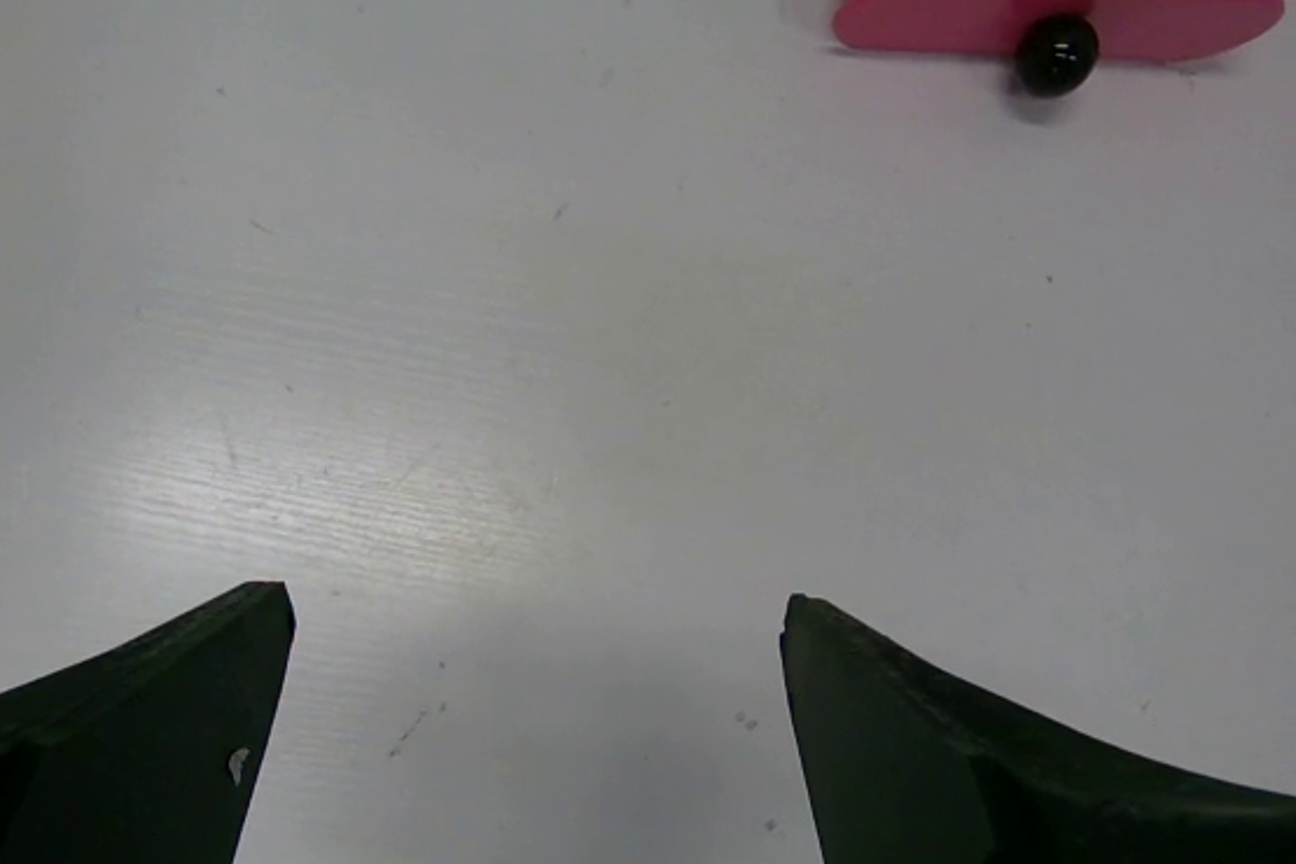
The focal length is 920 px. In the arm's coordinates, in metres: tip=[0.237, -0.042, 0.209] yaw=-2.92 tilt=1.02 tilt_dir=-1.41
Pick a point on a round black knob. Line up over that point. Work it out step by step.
Round black knob: at (1051, 61)
Where the gripper would land: (496, 620)
Gap right in the image: about 0.210 m
Gap up in the image: about 0.218 m
Image right, in the arm's axes = (cos(yaw), sin(yaw)) = (cos(-2.92), sin(-2.92)) = (-0.976, -0.220)
Image up, in the arm's axes = (-sin(yaw), cos(yaw)) = (0.220, -0.976)
Move = gap right * image right + gap up * image up = 0.210 * (-0.976, -0.220) + 0.218 * (0.220, -0.976) = (-0.157, -0.259) m
Goal = tip + move = (0.237, -0.042) + (-0.157, -0.259) = (0.080, -0.301) m
Distance to move = sqrt((-0.157)^2 + (-0.259)^2) = 0.303 m
Lined up already (within 0.02 m)? 0.303 >= 0.02, so no
